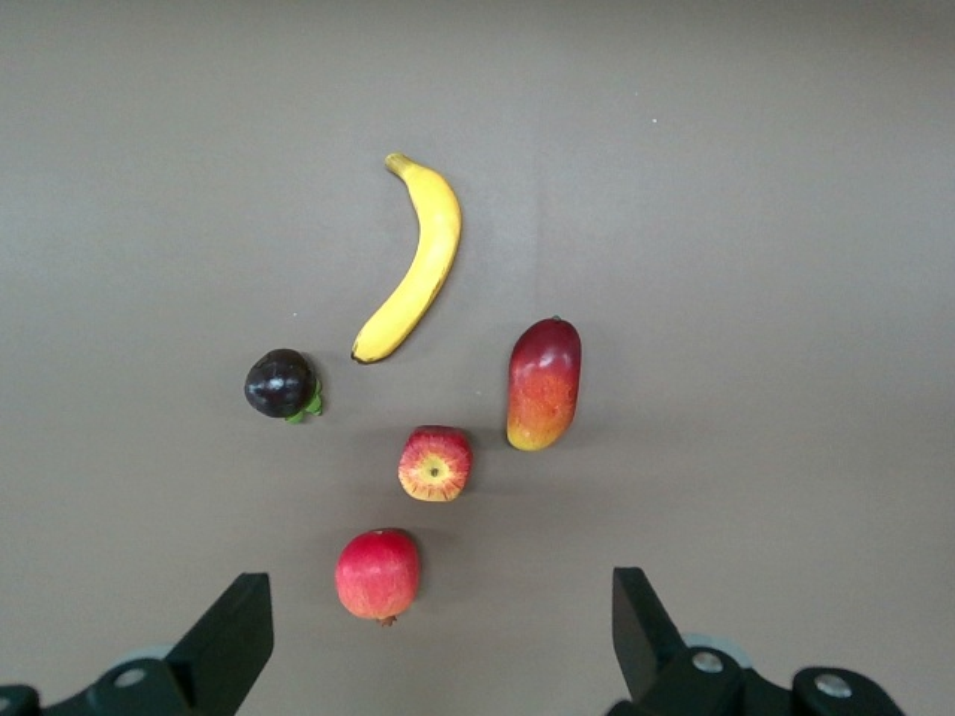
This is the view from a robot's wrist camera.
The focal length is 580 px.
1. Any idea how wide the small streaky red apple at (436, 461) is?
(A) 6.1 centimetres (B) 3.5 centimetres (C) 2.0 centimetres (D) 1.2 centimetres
A
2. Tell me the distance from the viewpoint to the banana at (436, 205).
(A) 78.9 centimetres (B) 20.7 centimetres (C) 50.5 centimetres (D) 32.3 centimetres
C
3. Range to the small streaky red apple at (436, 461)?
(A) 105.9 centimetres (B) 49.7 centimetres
B
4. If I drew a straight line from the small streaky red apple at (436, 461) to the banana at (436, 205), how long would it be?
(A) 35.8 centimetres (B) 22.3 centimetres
B
